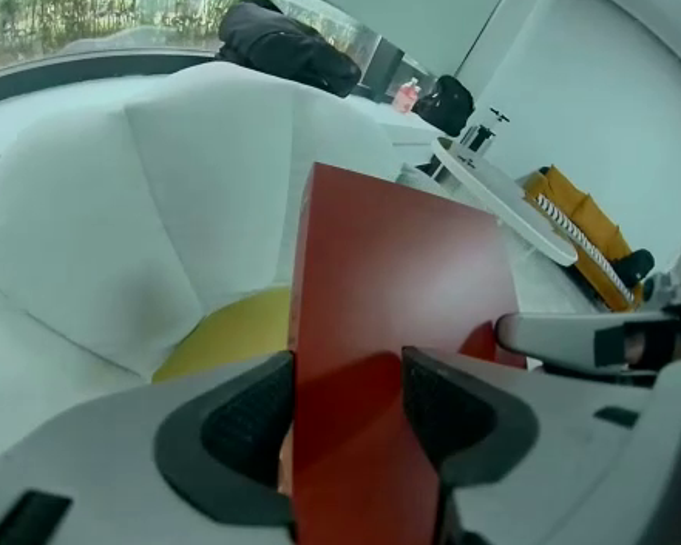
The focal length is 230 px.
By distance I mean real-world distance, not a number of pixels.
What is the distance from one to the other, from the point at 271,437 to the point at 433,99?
1722mm

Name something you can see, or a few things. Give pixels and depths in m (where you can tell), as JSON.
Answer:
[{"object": "white sofa", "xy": [122, 232]}, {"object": "red book", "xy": [385, 354], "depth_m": 0.105}]

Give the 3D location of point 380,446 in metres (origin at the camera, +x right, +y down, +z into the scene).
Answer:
(0.017, 0.079, 0.094)

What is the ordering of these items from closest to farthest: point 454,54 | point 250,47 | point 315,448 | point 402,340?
1. point 315,448
2. point 402,340
3. point 250,47
4. point 454,54

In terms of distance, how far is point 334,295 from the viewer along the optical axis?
0.106 m

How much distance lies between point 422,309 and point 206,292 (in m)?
0.318

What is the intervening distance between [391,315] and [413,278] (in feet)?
0.076

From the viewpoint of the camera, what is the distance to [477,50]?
43.16 inches

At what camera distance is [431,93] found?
1.190 metres

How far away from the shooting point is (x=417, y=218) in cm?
12.8

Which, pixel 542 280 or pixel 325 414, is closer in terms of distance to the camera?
pixel 325 414

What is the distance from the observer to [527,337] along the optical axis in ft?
0.375

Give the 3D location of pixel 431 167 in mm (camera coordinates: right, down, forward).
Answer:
(742, -834, 1683)

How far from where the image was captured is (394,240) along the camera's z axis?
120mm

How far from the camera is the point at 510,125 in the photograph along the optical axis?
1826 mm

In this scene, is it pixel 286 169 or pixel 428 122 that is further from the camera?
pixel 428 122

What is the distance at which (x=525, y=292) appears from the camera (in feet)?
4.235

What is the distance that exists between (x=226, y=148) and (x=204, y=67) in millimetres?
139
